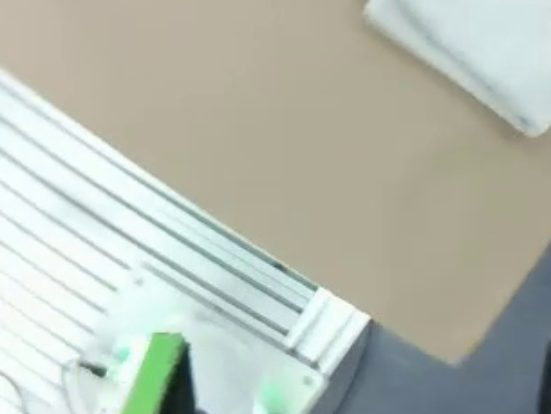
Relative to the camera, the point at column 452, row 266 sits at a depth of 55 cm.
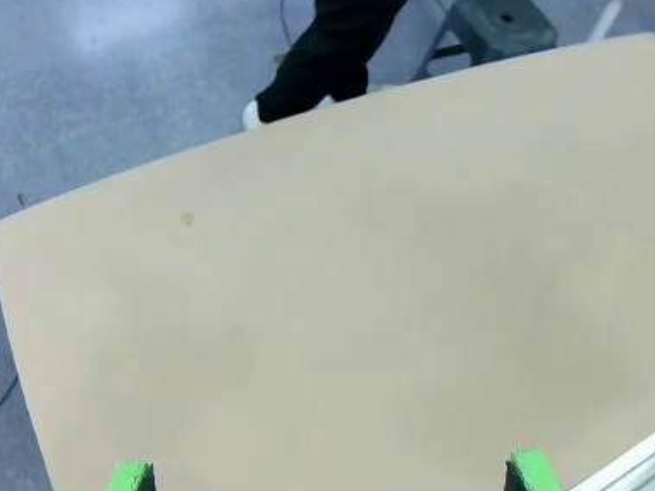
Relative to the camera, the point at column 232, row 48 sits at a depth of 210 cm.
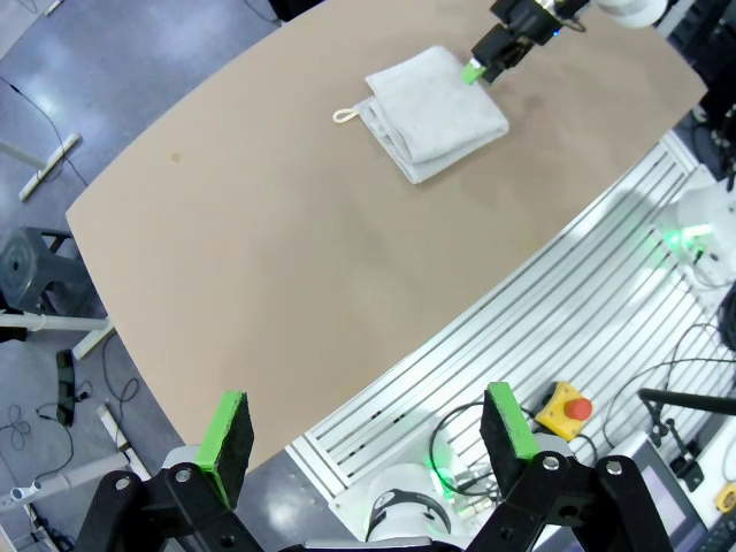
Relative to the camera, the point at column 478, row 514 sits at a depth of 61 cm.
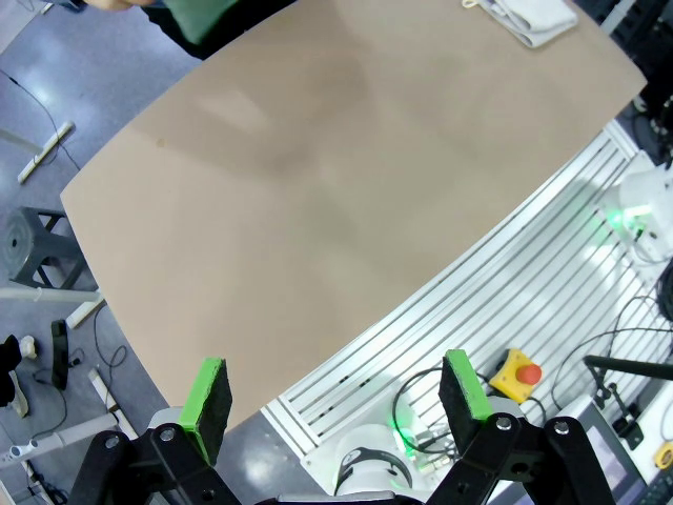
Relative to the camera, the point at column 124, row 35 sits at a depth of 175 cm.
